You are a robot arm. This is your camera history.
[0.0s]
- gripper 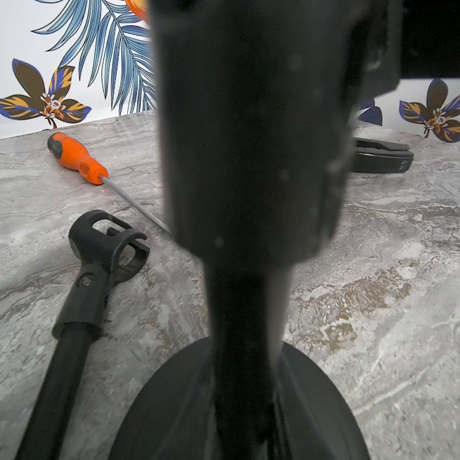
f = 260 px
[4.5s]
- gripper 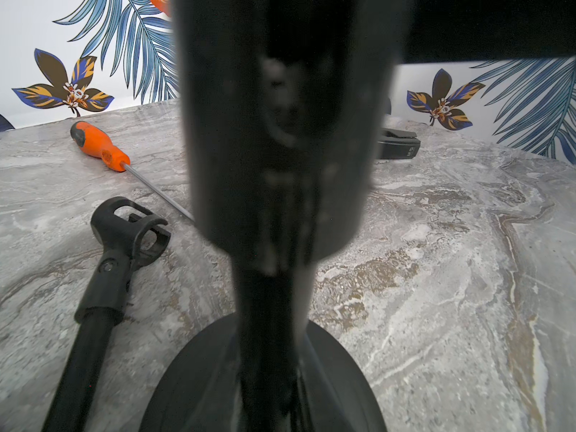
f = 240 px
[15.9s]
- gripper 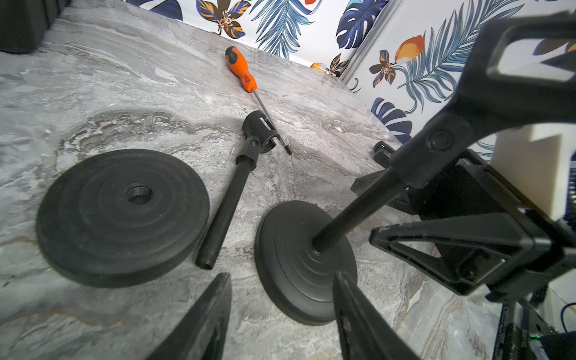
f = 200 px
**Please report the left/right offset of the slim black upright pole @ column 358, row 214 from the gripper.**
It's 55 mm to the right.

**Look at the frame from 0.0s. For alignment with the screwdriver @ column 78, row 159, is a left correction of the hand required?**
yes

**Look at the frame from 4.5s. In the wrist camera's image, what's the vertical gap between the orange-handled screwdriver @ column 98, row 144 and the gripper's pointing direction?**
18 mm up in the tool frame.

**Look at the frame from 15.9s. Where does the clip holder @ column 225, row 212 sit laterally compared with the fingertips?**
53 mm to the left, roughly.

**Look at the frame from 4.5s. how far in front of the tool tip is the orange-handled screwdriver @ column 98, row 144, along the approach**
The orange-handled screwdriver @ column 98, row 144: 222 mm.

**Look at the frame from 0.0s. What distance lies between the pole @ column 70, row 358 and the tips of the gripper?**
97 mm from the fingertips.

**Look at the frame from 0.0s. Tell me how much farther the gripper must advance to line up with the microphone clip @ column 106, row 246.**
About 83 mm.

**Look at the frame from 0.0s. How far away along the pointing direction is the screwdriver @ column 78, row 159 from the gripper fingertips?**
Roughly 225 mm.

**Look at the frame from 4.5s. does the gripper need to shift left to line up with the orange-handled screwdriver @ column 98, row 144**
yes

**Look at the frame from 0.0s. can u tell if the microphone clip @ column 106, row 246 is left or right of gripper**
It's left for the microphone clip @ column 106, row 246.

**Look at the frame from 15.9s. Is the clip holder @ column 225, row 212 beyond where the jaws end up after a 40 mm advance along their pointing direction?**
yes

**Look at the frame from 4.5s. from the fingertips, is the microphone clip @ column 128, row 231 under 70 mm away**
no

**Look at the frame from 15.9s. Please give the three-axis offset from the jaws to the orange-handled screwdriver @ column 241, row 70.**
The move is 78 mm to the left, 74 mm up and 351 mm forward.

